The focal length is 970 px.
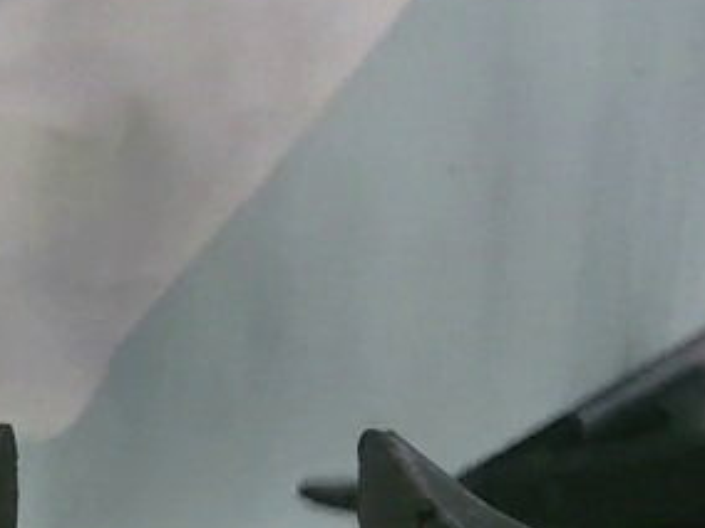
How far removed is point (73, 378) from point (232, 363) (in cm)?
8.9

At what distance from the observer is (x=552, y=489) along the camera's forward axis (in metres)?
0.216

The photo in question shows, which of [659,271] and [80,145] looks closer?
[80,145]

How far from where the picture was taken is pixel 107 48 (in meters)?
0.232

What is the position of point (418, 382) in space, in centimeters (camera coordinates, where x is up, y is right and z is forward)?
(-4.7, 2.5, 38.7)

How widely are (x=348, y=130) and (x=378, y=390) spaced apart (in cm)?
10.0

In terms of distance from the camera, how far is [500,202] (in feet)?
1.346

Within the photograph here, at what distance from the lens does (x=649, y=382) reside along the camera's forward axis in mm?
577

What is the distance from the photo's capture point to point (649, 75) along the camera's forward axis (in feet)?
1.650

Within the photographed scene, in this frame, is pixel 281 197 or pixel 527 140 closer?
pixel 281 197

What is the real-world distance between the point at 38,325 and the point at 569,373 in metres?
0.340

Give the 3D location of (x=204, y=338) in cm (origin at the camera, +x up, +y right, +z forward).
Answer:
(-2.2, -4.4, 28.4)

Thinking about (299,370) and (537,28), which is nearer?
(299,370)

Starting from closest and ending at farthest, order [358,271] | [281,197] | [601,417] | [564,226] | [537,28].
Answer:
[281,197], [358,271], [537,28], [564,226], [601,417]

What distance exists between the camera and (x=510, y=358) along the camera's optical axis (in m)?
0.446

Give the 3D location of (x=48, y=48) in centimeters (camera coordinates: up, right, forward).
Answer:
(5.0, -7.0, 21.8)

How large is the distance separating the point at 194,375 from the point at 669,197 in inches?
13.89

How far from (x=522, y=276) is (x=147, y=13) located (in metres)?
0.243

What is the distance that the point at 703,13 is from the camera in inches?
21.28

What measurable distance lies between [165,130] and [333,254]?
0.094m

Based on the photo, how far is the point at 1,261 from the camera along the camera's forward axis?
212 millimetres

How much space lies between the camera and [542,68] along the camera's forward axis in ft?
1.366

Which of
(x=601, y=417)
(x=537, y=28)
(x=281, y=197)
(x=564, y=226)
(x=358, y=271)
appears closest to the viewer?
(x=281, y=197)
